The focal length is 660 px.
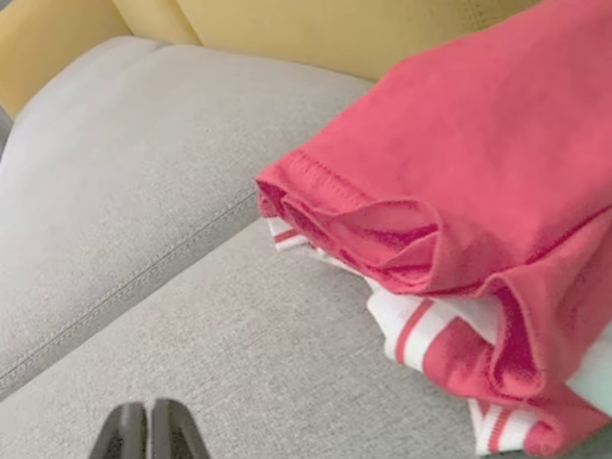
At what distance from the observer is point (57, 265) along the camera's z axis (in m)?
0.617

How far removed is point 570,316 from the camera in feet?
0.575

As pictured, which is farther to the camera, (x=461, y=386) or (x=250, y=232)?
(x=250, y=232)

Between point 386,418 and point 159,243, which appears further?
point 159,243

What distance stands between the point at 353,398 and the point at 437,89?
0.339ft

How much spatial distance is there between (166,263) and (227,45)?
79.7cm

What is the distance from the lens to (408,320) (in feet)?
0.699

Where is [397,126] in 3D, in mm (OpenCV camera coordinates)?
(27, -31, 234)

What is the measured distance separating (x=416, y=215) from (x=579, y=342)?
2.06 inches

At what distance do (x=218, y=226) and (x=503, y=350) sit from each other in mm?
424

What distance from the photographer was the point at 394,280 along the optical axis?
0.203 metres

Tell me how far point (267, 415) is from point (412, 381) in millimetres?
52

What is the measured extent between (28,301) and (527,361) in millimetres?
523

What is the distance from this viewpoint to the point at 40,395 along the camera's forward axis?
14.26 inches

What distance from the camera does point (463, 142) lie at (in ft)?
0.715

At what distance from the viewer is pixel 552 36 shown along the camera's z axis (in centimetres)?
24.0

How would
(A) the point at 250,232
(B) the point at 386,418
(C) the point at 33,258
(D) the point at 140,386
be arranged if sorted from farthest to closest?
(C) the point at 33,258
(A) the point at 250,232
(D) the point at 140,386
(B) the point at 386,418

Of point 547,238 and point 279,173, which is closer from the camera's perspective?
point 547,238

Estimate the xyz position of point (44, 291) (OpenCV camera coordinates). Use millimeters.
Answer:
(-245, 53, 595)

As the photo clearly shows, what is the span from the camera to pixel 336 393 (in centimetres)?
23.3

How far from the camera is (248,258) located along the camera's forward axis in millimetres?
372

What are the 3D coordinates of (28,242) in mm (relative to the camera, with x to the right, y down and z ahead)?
(-309, 7, 710)

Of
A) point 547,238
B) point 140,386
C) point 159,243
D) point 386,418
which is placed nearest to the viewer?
point 547,238
